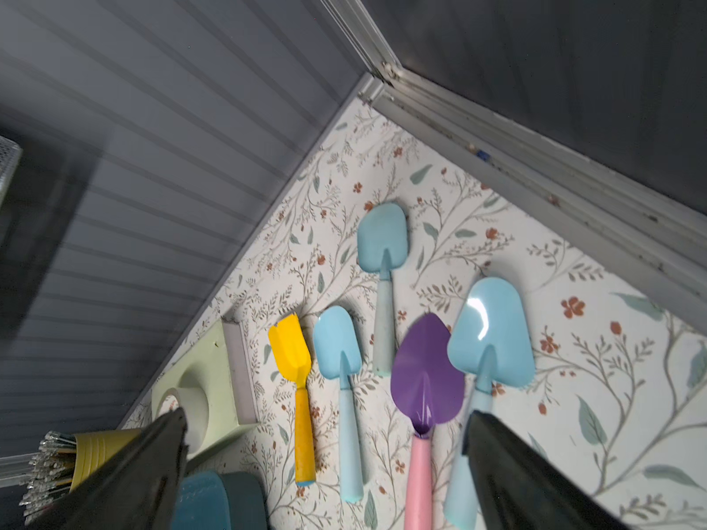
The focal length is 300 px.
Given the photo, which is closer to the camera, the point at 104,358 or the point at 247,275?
the point at 247,275

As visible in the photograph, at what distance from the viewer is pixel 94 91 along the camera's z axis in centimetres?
36.6

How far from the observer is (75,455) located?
0.48m

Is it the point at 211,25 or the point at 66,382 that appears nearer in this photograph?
the point at 211,25

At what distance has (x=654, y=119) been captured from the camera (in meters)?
0.23

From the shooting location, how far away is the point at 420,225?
384 mm

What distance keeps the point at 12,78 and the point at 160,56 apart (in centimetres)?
16.8

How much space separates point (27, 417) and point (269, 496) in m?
0.66

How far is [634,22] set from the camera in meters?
0.18

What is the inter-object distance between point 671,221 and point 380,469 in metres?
0.34

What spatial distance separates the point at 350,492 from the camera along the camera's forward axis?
31.7 centimetres

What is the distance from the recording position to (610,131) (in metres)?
0.27

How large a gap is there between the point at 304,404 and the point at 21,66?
0.52 metres

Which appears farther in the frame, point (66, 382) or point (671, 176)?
point (66, 382)

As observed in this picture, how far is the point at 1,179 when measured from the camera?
0.961 feet

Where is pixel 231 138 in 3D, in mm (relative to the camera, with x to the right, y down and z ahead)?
(-212, -203, 492)

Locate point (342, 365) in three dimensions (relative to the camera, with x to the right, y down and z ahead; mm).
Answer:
(-16, 120, 382)
